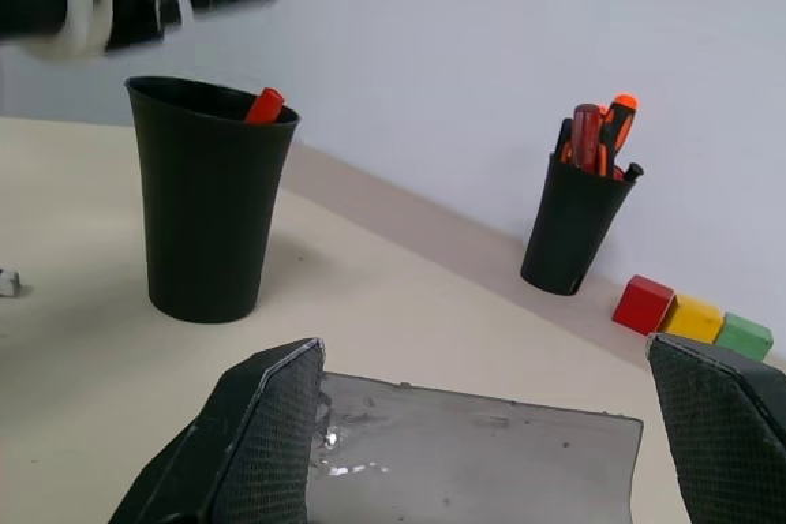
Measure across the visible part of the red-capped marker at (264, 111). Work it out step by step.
Real size ≈ 1.9 cm
Edge pixels: (257, 124), (277, 90)
Size in pixels = √((277 - 257)² + (124 - 90)²) = 39 px
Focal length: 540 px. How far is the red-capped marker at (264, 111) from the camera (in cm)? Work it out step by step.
Distance = focal length × real size / size in pixels = 540 × 1.9 / 39 = 26.3 cm
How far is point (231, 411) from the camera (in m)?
0.068
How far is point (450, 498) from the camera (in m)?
0.221
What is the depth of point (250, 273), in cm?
30.5
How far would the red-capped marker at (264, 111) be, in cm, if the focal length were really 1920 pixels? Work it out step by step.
Distance = focal length × real size / size in pixels = 1920 × 1.9 / 39 = 93.5 cm
